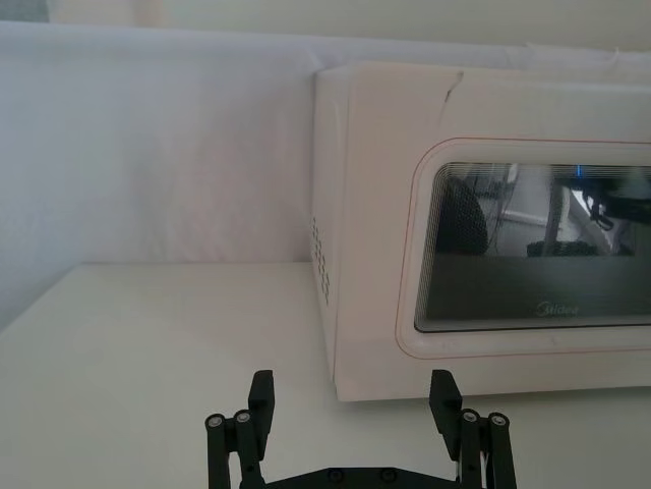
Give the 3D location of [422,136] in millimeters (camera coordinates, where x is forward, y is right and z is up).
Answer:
(234, 54, 63)

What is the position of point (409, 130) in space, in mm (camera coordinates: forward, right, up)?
(232, 46, 66)

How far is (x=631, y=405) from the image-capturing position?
339 mm

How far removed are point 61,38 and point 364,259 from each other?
0.440 meters

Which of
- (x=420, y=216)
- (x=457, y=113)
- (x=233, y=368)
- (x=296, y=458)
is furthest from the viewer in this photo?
(x=233, y=368)

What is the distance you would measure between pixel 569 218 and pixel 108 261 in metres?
0.535

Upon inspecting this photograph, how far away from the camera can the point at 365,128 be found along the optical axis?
9.09 inches

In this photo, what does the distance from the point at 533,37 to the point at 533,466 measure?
2.010 feet

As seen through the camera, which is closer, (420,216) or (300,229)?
(420,216)

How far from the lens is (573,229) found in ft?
0.938

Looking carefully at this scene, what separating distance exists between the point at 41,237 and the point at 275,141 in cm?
33.2

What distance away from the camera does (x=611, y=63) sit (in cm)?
52.7

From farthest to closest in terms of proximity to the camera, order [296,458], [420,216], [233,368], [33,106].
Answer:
[33,106] > [233,368] > [296,458] > [420,216]

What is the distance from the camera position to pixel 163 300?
0.466 m

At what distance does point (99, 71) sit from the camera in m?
0.459

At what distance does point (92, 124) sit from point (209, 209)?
0.167 m

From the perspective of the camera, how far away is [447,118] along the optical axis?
0.231 metres

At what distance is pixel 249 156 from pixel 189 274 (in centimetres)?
17.1

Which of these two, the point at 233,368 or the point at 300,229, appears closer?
the point at 233,368

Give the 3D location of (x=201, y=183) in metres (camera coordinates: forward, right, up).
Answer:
(0.519, -0.163, 0.078)

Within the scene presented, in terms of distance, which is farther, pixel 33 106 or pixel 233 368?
pixel 33 106

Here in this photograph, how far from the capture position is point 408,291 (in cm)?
27.6

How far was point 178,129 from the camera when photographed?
0.491 meters
